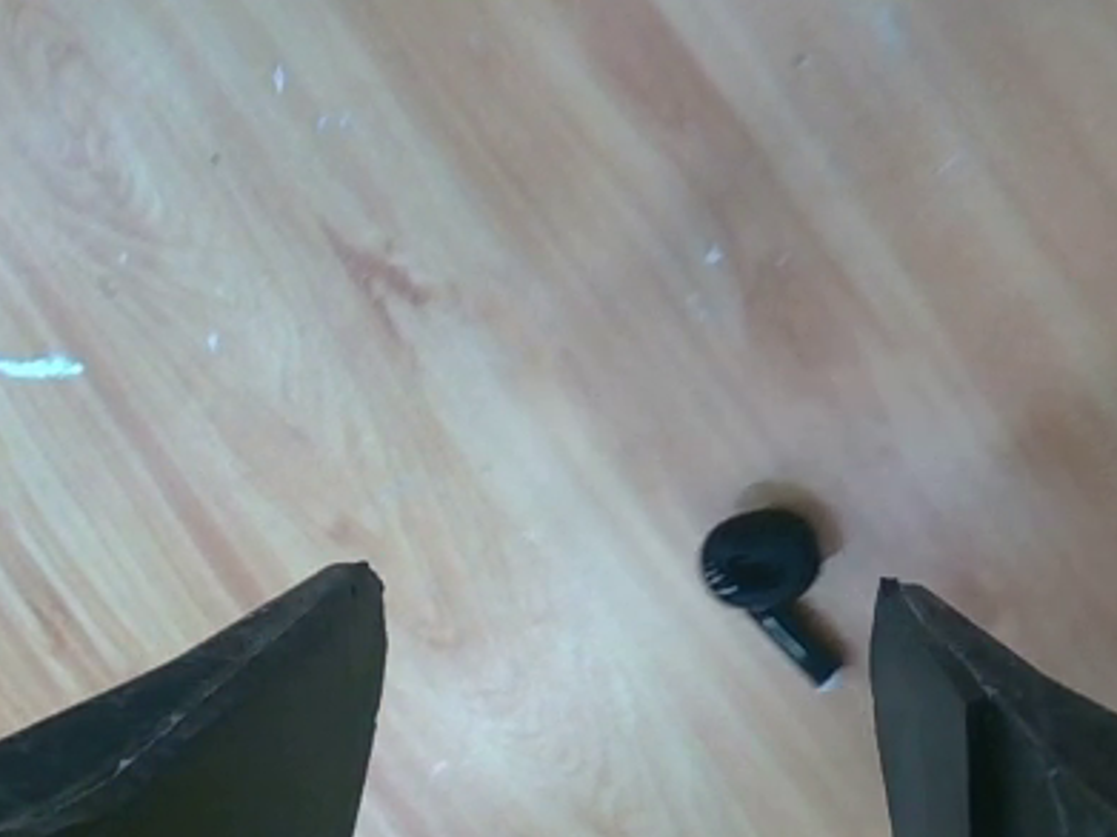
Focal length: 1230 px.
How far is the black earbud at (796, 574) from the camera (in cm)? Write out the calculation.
True span ≈ 1.5 cm
Edge pixels: (756, 620), (819, 550)
Apparent span = √((819 − 756)² + (620 − 550)²) = 94 px
Distance from the camera = focal length × true span ÷ apparent span = 1230 × 1.5 ÷ 94 = 19.6 cm
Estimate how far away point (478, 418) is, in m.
0.211
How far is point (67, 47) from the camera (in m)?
0.223
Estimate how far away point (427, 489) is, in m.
0.222
